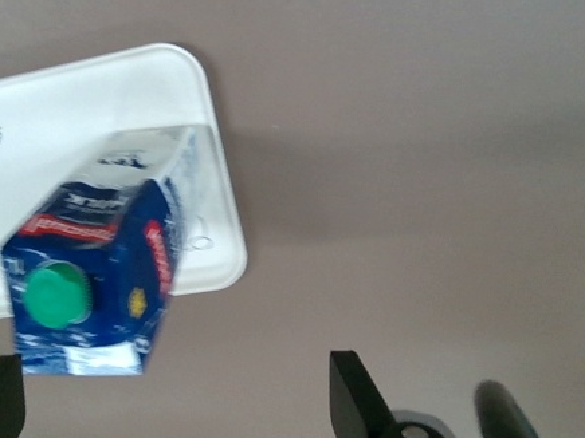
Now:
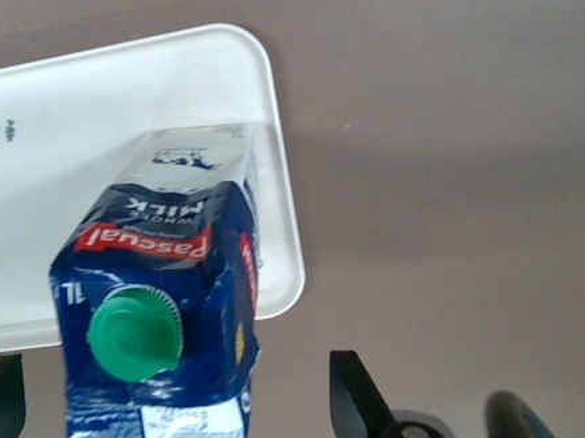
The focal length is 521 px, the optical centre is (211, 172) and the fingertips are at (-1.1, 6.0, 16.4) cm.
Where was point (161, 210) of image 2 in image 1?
[94, 203]
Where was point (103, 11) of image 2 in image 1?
[68, 33]
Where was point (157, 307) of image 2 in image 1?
[72, 276]
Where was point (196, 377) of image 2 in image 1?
[101, 326]
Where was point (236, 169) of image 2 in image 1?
[162, 168]
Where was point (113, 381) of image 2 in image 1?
[42, 329]
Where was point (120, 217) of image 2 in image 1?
[59, 209]
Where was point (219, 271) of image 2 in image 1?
[114, 250]
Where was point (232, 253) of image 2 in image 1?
[132, 236]
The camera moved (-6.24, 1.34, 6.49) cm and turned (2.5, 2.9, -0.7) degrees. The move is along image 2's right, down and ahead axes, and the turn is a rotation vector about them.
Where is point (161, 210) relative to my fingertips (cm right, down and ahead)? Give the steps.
Match in image 1: (94, 203)
Lens distortion: small
With the camera's turn undone = (94, 203) rotated by (-2.5, -2.9, 0.7) degrees = (65, 225)
Disparity in x = 65 − 161 = -96 px
Pixels from centre = 65 − 211 = -146 px
Depth = (focal length × move right − pixels from centre × move ahead) / disparity = (521 × (-6.24) − (-146) × 6.49) / (-96) = (-3251.04 − (-947.54)) / (-96) = -2303.5 / (-96) = 24.0 cm
Right of the camera = (x − centre x) × depth / focal length = (161 − 211) × 24.0 / 521 = -2.3 cm
Down from the camera = (y − centre y) × depth / focal length = (210 − 172) × 24.0 / 521 = 1.8 cm
Offset = (right, down, depth) − fingertips = (-2.3, 1.8, 24.0) − (-1.1, 6.0, 16.4) = (-1.2, -4.2, 7.6) cm
Between the fingers? no
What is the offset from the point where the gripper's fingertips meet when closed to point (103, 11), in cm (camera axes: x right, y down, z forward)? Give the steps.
Match in image 1: (68, 33)
Lens distortion: small
With the camera's turn undone = (68, 33) rotated by (-2.5, -2.9, 0.7) degrees = (43, 53)
Disparity in x = 43 − 103 = -60 px
Pixels from centre = 43 − 211 = -168 px
Depth = (focal length × move right − pixels from centre × move ahead) / disparity = (521 × (-6.24) − (-168) × 6.49) / (-60) = (-3251.04 − (-1090.32)) / (-60) = -2160.72 / (-60) = 36.0 cm
Right of the camera = (x − centre x) × depth / focal length = (103 − 211) × 36.0 / 521 = -7.5 cm
Down from the camera = (y − centre y) × depth / focal length = (11 − 172) × 36.0 / 521 = -11.1 cm
Offset = (right, down, depth) − fingertips = (-7.5, -11.1, 36.0) − (-1.1, 6.0, 16.4) = (-6.4, -17.1, 19.6) cm
Between the fingers? no
